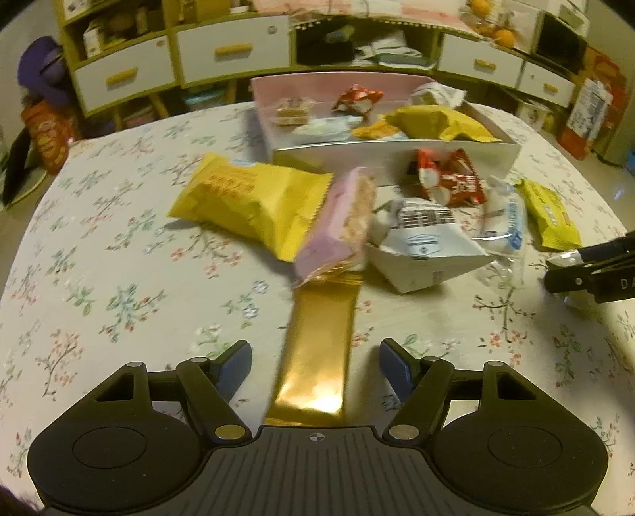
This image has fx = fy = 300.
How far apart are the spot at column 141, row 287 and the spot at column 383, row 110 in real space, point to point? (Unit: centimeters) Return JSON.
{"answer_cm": 35.2}
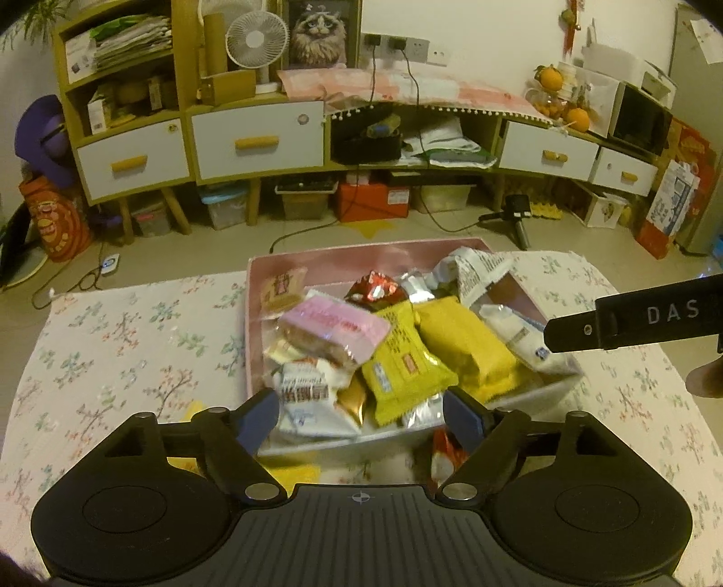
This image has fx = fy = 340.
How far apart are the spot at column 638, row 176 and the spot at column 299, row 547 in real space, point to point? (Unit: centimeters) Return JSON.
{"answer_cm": 174.1}
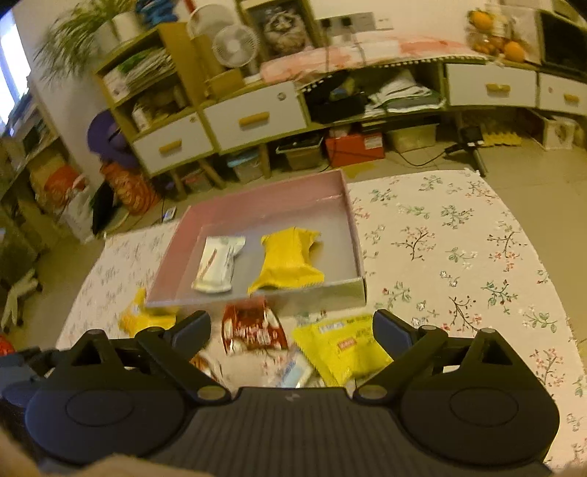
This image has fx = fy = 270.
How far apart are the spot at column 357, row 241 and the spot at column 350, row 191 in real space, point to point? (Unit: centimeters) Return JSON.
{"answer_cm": 16.4}
